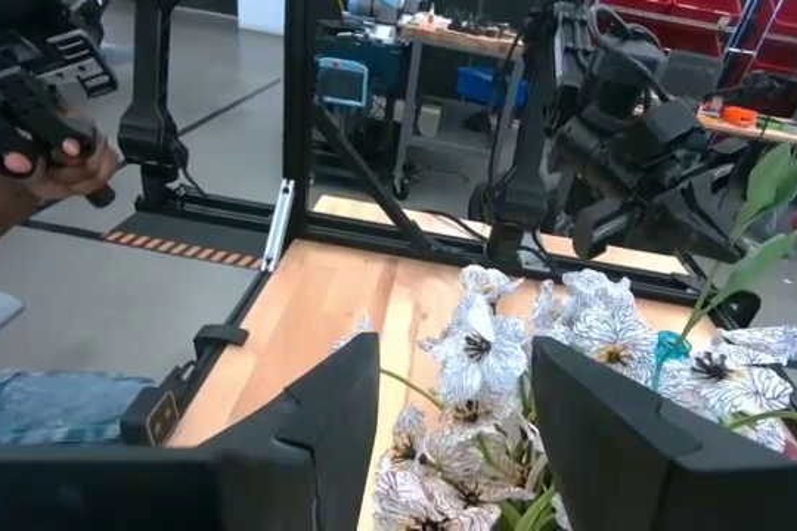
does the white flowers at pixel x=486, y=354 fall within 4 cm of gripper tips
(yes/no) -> no
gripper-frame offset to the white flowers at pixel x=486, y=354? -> right by 1.4 cm, down by 3.0 cm and forward by 4.7 cm
